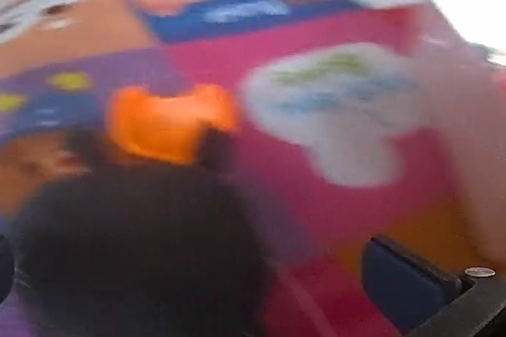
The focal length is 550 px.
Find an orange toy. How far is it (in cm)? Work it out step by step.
Location: (171, 117)
Edge pixels: (107, 127), (238, 122)
Size in the image = √((238 − 107)² + (127 − 122)²) = 131 px
Actual size ≈ 6.7 cm
Depth = focal length × actual size ÷ size in the image = 550 × 6.7 ÷ 131 = 28.1 cm
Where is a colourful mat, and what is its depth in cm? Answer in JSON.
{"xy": [328, 33], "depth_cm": 41.0}
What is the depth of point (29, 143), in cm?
28.1
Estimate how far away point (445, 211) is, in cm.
24.9
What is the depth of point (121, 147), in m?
0.279
